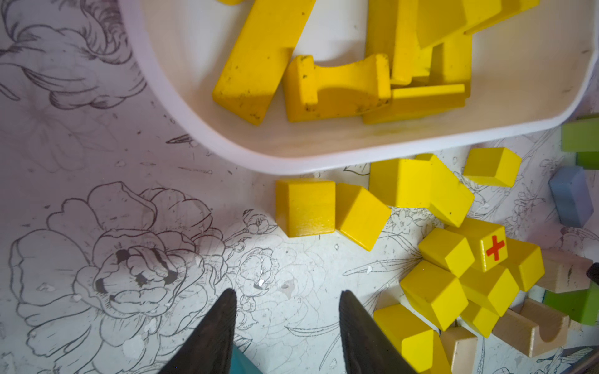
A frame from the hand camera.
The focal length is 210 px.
Which direction in the camera image, right or left, would you advise sending the gripper so it ends up nearer the red cross at pixel (494, 251)? Answer: right
To line the red cross at pixel (494, 251) up horizontally with the yellow block at pixel (259, 60) in the image, which way should it slide, right or left? Answer: left
Advising a photographer using on-camera flash on two matching objects: which risks being underexposed, the red cross at pixel (494, 251) or the yellow block at pixel (259, 60)? Answer: the red cross
With y measured downward from the top of the image, whose center has the higher y number, the yellow block at pixel (259, 60) or the red cross at pixel (494, 251)? Answer: the red cross
A horizontal line sweeps up the photo from the bottom edge. Which of the red cross at pixel (494, 251) or the yellow block at pixel (259, 60) does it touch first? Answer: the red cross
